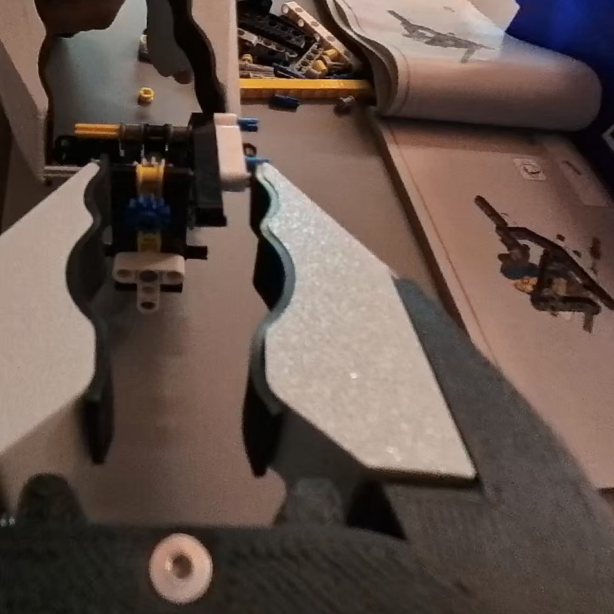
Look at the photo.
How much is the distance from the surface at (x=344, y=8) to the surface at (x=268, y=64)? [m] Use a full sentence. A straight line from the surface at (x=344, y=8) to the surface at (x=268, y=64) would be 0.078 m long.
What's the range from the camera to the surface at (x=20, y=202)? [m] Use a full sentence. The camera is separated from the surface at (x=20, y=202) by 0.191 m.
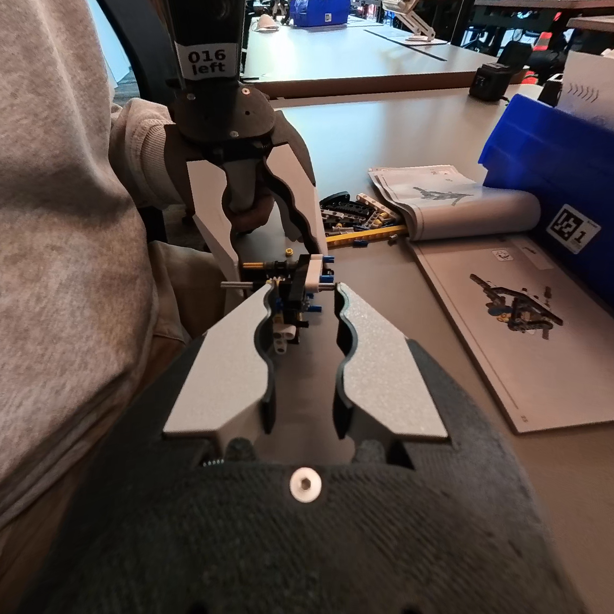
How much is the distance from the surface at (x=188, y=60) to the surface at (x=23, y=67)? [m] Use a full sentence. A straight line from the surface at (x=188, y=60) to the surface at (x=23, y=67) would be 0.108 m long.
What's the range from the camera to the surface at (x=463, y=9)? [m] Use a full sentence. The camera is separated from the surface at (x=463, y=9) by 1.151 m.
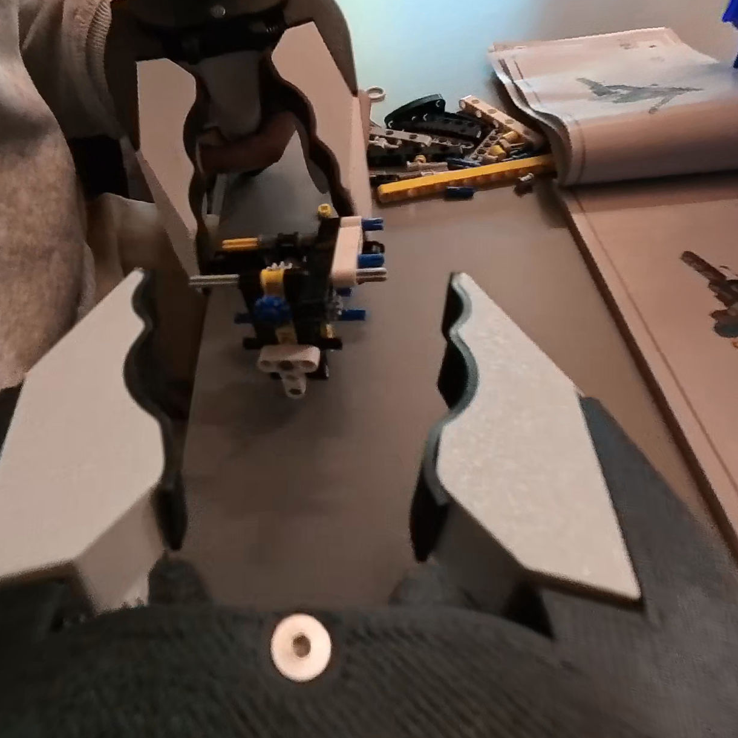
How much is the distance from the surface at (x=97, y=322) to the surface at (x=495, y=480)? [m] Use a full sentence. A straight line from the surface at (x=97, y=322) to the surface at (x=495, y=480) would be 0.083 m long.
What's the range from the camera to the surface at (x=107, y=124)? [m] Use a full sentence. The camera is separated from the surface at (x=107, y=124) by 0.310 m.
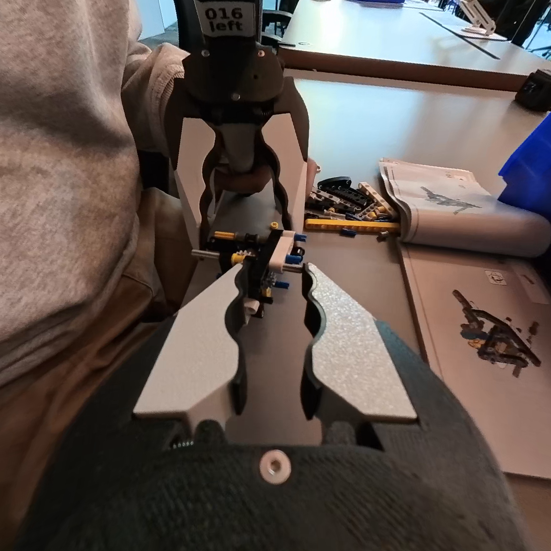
How much is the distance from the surface at (x=533, y=177) to the surface at (x=240, y=316)? [m] Use a full sentence. A straight line from the surface at (x=533, y=177) to the surface at (x=240, y=316) would be 0.347 m long.
What's the range from the camera to the surface at (x=533, y=177)? [m] Use a full sentence. The camera is separated from the surface at (x=533, y=177) by 0.273 m.
